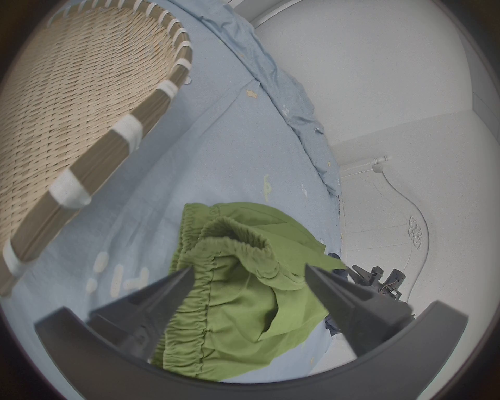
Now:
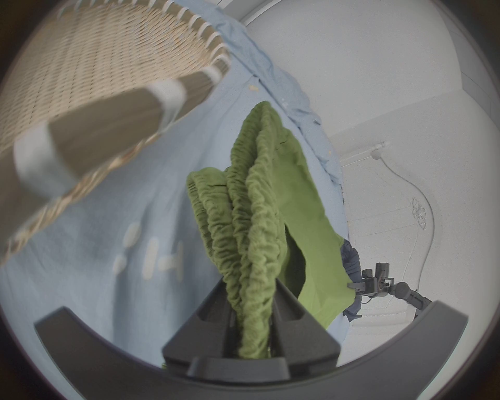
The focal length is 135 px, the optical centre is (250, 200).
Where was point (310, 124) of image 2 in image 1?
[311, 133]
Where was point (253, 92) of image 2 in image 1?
[251, 99]
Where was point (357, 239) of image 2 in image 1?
[349, 252]
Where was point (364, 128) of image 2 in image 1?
[368, 140]
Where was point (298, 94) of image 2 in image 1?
[301, 101]
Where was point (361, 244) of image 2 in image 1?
[353, 259]
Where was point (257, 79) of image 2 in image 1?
[258, 83]
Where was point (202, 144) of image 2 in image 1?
[173, 167]
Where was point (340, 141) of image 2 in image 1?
[343, 151]
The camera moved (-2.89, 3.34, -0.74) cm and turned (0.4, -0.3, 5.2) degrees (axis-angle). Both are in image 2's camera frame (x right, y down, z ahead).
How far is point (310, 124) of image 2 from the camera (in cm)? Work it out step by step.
In image 1: (311, 133)
Lens distortion: too large to triangulate
Estimated depth ≈ 49.7 cm
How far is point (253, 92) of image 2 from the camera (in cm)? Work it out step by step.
In image 1: (251, 99)
Lens distortion: too large to triangulate
Estimated depth ≈ 27.9 cm
